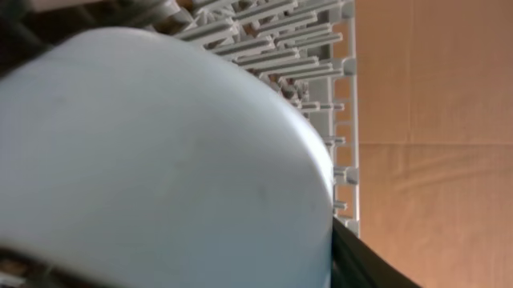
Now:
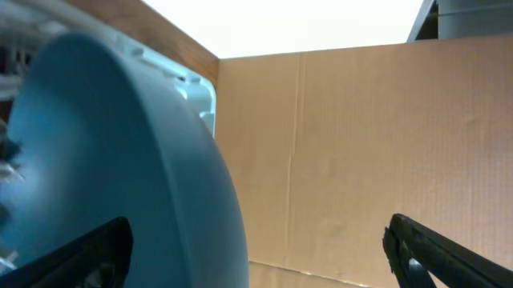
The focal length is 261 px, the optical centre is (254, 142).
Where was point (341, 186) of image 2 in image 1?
[466, 59]
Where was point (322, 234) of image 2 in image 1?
[447, 106]
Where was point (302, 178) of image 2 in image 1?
[422, 62]
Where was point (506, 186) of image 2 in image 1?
out of view
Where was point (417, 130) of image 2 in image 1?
out of view
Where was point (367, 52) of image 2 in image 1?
out of view
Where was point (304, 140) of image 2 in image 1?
[422, 27]
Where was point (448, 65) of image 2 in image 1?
out of view
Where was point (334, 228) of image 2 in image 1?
[460, 99]
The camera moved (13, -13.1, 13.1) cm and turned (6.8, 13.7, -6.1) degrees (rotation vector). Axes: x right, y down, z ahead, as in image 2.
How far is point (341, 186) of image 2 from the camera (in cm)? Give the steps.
Match in image 1: (466, 59)
Lens distortion: small
With the camera's turn undone = (466, 59) rotated by (-6.8, -13.7, 6.1) degrees = (379, 117)
Shift in y = 117 − 186 = -69 px
Pixels from centre = 117 − 142 = -25 px
Depth = (focal length × move down − pixels from centre × move ahead) ÷ shift = (261 × (-13.1) − (-25) × 13.1) ÷ (-69) = (-3419.1 − (-327.5)) ÷ (-69) = -3091.6 ÷ (-69) = 44.8 cm
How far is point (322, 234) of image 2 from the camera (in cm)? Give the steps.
Match in image 1: (447, 106)
Lens distortion: small
With the camera's turn undone = (447, 106) rotated by (-6.8, -13.7, 6.1) degrees = (364, 155)
Shift in y = 155 − 234 = -79 px
Pixels from centre = 155 − 142 = 13 px
Depth = (focal length × move down − pixels from centre × move ahead) ÷ shift = (261 × (-13.1) − 13 × 13.1) ÷ (-79) = (-3419.1 − 170.3) ÷ (-79) = -3589.4 ÷ (-79) = 45.4 cm
